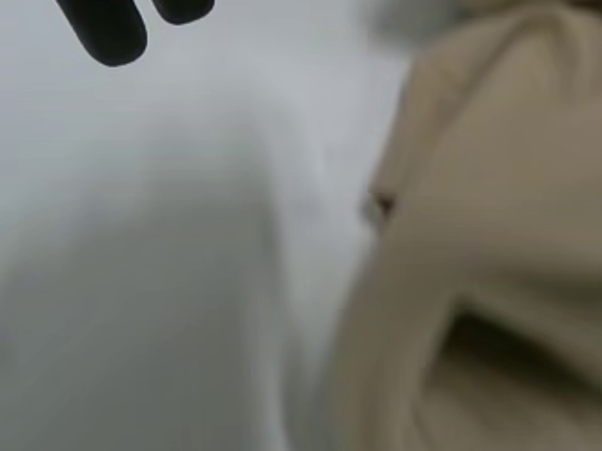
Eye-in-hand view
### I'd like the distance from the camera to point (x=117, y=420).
19.0 centimeters.

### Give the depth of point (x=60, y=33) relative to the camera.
32.9 centimeters.

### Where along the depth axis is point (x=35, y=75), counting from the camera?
30.2 centimeters.

